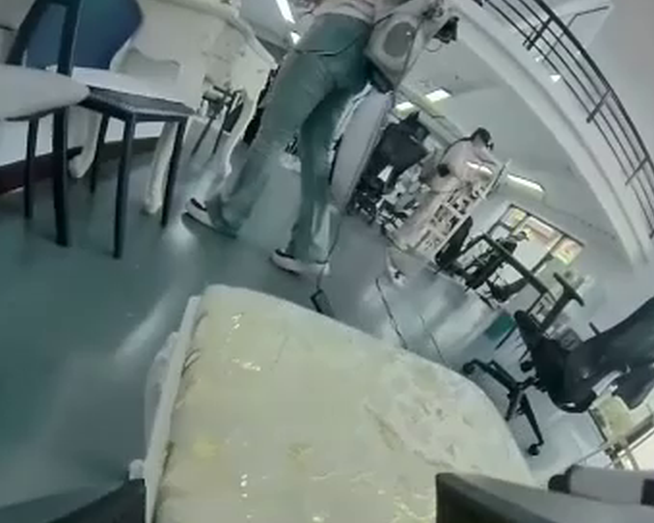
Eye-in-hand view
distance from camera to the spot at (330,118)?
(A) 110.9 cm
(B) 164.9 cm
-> A
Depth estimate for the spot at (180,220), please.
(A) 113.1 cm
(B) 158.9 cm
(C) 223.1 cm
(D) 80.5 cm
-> A
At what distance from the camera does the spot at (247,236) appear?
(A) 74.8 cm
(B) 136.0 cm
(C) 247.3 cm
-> B
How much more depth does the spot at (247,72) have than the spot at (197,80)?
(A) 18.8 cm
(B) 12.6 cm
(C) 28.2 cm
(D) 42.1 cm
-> D
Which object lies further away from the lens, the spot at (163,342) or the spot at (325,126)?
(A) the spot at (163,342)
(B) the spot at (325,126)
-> B
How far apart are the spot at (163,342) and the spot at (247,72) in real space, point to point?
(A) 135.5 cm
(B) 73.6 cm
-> A
